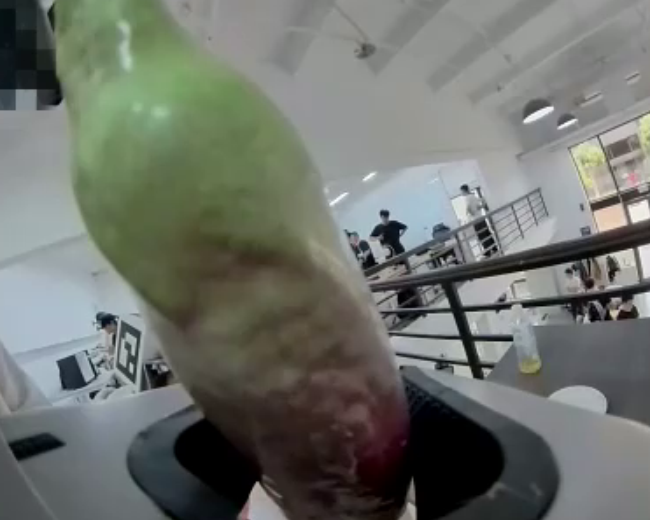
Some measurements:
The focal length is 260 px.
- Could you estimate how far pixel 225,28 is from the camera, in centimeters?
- Maybe 202.4 cm.
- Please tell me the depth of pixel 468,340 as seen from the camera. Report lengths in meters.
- That's 1.403 m.
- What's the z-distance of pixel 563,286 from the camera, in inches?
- Pixel 563,286 sits about 215.3 in away.
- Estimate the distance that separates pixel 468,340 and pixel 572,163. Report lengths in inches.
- Approximately 287.4 in.
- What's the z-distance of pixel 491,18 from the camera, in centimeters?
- I'd estimate 265.6 cm.
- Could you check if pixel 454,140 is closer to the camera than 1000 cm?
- yes
